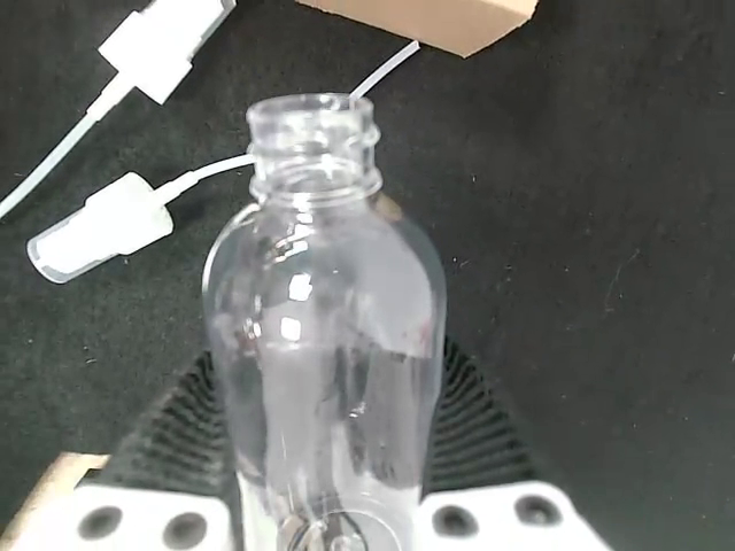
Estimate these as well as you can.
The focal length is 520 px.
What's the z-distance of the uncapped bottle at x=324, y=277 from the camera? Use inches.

3.8 inches

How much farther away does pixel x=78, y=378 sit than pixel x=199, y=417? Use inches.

3.8 inches

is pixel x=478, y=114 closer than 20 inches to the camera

yep

